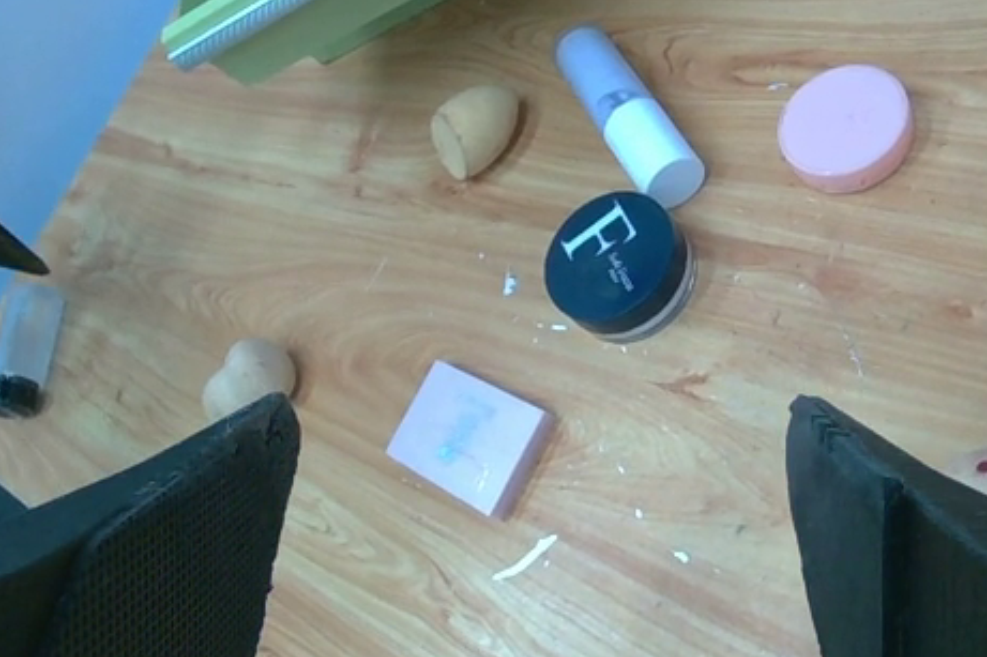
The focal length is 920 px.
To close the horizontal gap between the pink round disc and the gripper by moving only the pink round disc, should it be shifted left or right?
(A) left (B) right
(A)
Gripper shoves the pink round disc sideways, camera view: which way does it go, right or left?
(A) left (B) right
(B)
